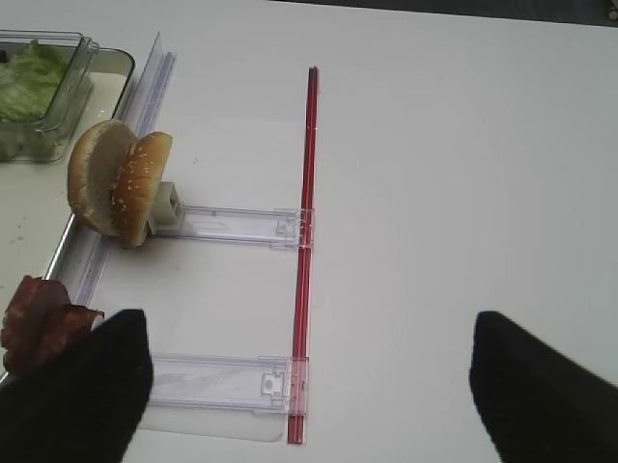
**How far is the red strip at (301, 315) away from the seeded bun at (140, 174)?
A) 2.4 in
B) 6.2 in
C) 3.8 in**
B)

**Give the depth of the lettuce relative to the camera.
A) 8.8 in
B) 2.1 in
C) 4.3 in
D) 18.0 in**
D)

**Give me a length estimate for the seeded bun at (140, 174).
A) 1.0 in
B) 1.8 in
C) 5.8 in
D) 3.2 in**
D)

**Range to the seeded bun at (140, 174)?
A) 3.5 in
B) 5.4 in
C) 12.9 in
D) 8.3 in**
C)

